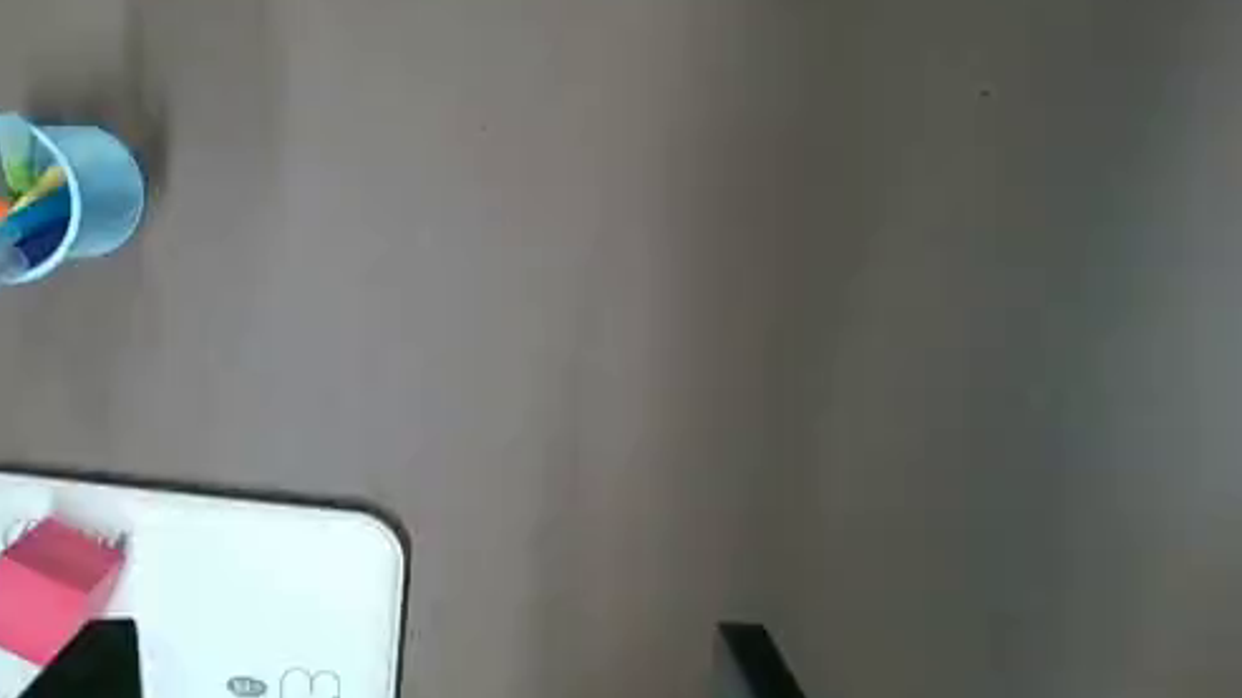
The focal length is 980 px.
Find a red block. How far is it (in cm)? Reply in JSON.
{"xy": [54, 583], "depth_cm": 60.6}
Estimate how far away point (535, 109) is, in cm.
59.3
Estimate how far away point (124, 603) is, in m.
0.666
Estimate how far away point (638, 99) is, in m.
0.589
